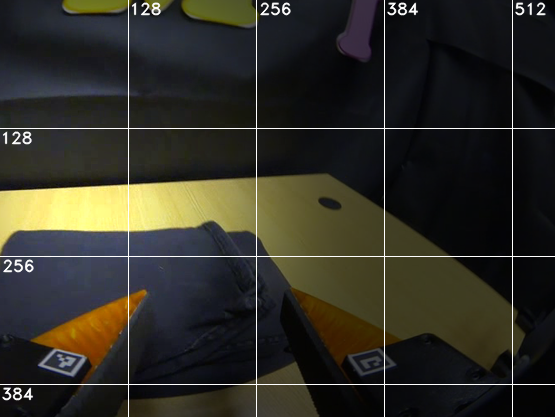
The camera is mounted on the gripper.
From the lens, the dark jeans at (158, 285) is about 9 inches away.
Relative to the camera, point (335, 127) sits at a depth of 24 inches.
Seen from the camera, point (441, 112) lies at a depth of 27 inches.
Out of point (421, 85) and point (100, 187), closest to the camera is point (100, 187).
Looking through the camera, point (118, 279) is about 9 inches away.
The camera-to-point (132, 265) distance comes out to 10 inches.
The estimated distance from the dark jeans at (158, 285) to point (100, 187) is 10 inches.
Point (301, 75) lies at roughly 18 inches from the camera.
